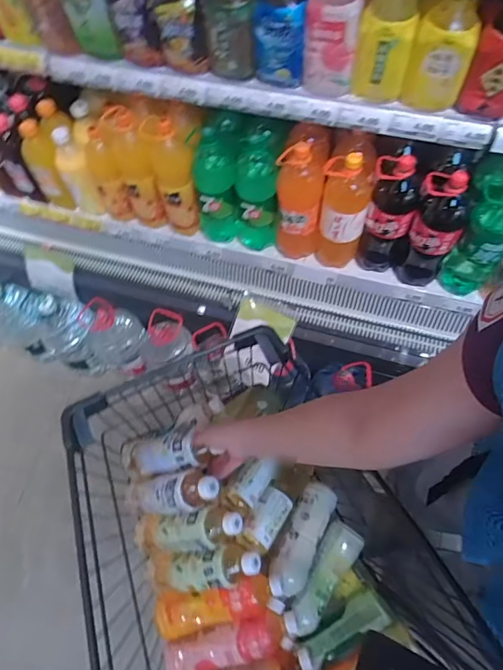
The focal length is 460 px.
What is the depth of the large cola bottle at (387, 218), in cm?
105.5
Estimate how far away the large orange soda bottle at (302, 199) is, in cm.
109.2
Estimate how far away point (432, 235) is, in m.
0.973
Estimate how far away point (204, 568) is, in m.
0.719
